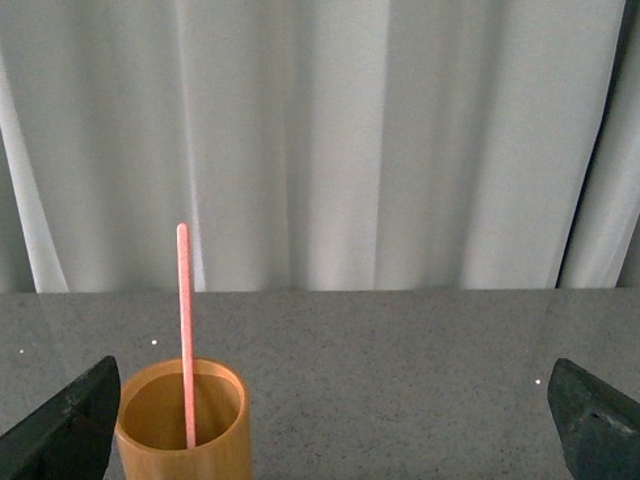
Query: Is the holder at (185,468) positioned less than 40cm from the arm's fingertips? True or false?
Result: True.
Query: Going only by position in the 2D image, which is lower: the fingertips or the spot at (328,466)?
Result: The spot at (328,466).
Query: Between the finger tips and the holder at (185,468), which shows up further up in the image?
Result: The finger tips.
